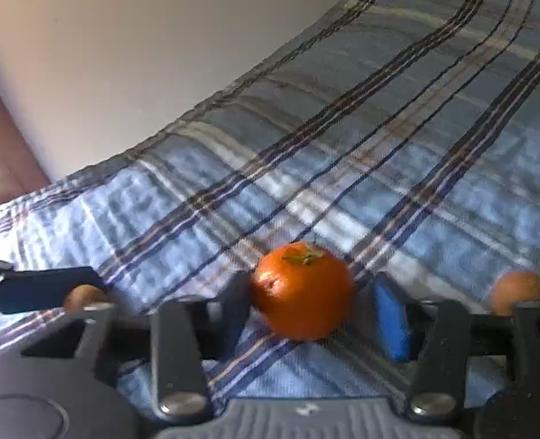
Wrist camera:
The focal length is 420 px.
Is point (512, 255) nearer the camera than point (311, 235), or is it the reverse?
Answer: point (512, 255)
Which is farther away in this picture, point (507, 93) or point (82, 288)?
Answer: point (507, 93)
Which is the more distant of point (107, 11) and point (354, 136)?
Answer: point (107, 11)
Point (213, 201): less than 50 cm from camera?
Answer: yes
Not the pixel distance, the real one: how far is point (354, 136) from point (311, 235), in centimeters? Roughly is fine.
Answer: ~8 cm
